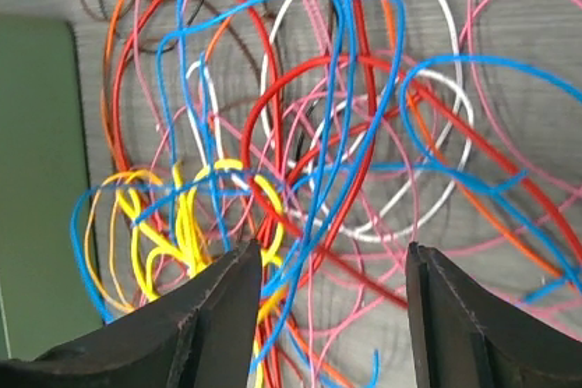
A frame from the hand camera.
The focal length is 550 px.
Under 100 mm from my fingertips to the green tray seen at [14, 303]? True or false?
false

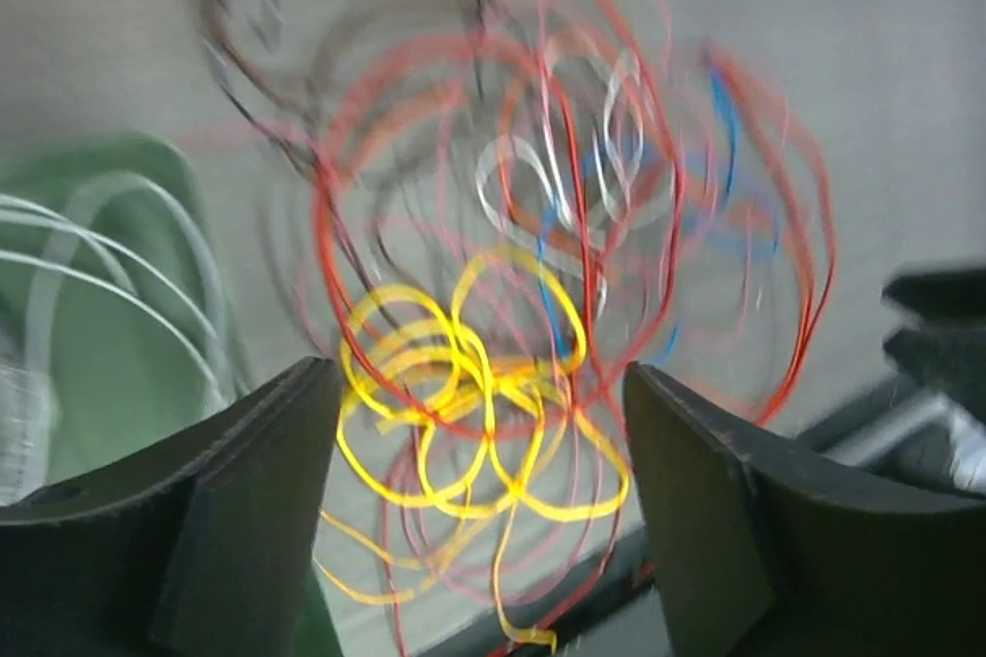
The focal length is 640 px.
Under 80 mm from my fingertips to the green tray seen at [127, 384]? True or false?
false

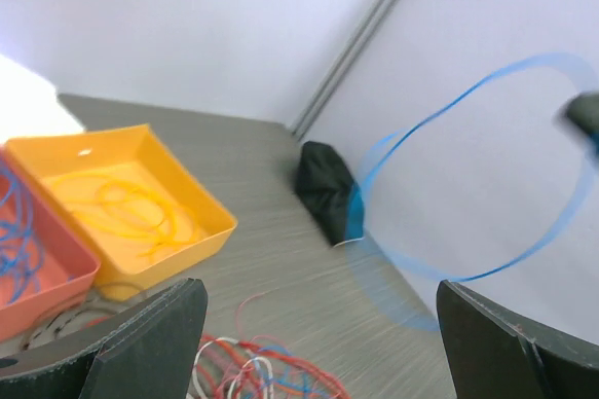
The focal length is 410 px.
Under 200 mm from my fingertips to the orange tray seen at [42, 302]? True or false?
false

